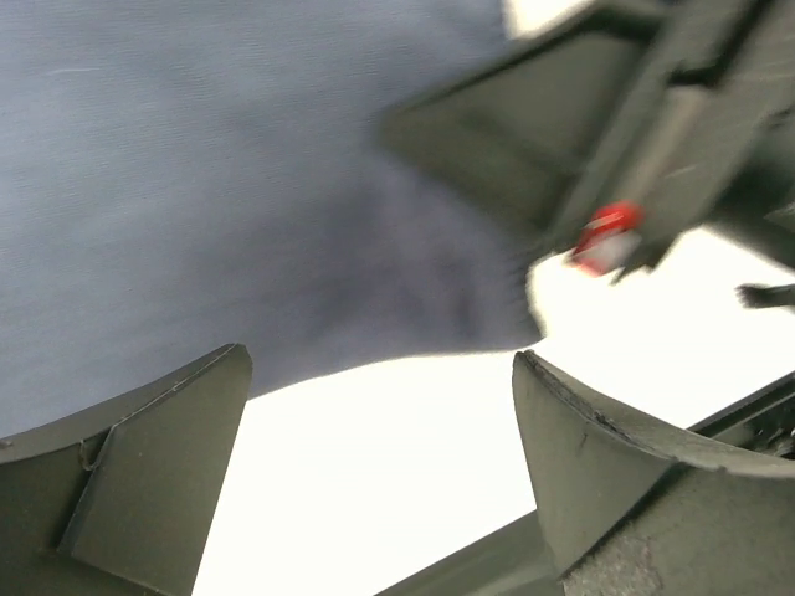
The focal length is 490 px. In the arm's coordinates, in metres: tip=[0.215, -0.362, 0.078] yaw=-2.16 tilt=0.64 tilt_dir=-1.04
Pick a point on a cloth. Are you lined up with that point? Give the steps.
Cloth: pixel (203, 198)
Where the gripper would land if it went straight down: (342, 304)
Offset right in the picture ≈ -0.049 m
Offset up in the picture ≈ 0.044 m
Picture right, in the arm's axes = (cos(yaw), sin(yaw)) = (cos(-2.16), sin(-2.16)) = (-0.556, -0.831)
Picture up, in the arm's axes = (-sin(yaw), cos(yaw)) = (0.831, -0.556)
Move = offset right × picture right + offset up × picture up = -0.049 × (-0.556, -0.831) + 0.044 × (0.831, -0.556) = (0.064, 0.016) m
New position = tip + move = (0.215, -0.362) + (0.064, 0.016) = (0.279, -0.346) m
Length of the move = √(0.064² + 0.016²) = 0.066 m
Lined up (within 0.02 m)? 0.066 ≥ 0.02, so no
